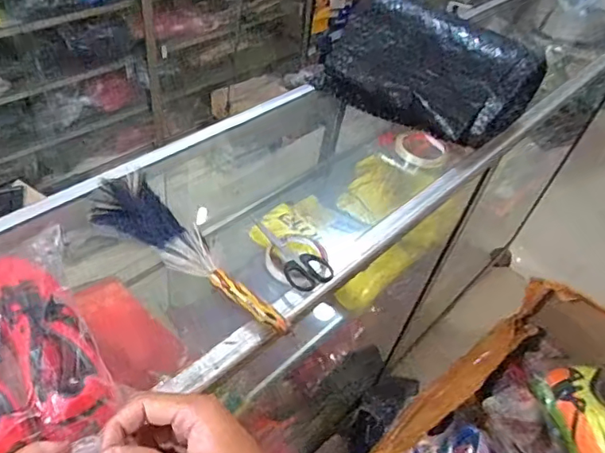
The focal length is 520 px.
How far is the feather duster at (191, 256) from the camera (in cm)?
66.2
